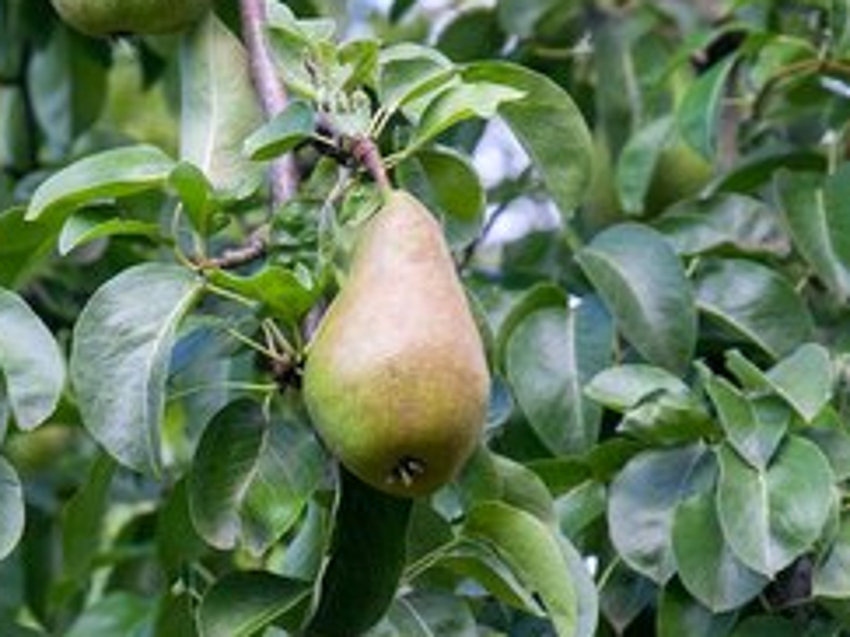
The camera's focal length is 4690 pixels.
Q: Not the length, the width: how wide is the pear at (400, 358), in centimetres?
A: It's about 5.6 centimetres across.
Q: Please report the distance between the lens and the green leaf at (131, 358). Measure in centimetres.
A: 155.6 centimetres.
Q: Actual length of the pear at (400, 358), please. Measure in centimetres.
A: 9.6 centimetres.
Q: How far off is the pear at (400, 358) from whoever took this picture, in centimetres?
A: Approximately 148.5 centimetres.
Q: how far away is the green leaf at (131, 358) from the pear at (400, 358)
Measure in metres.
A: Best guess: 0.111 metres.
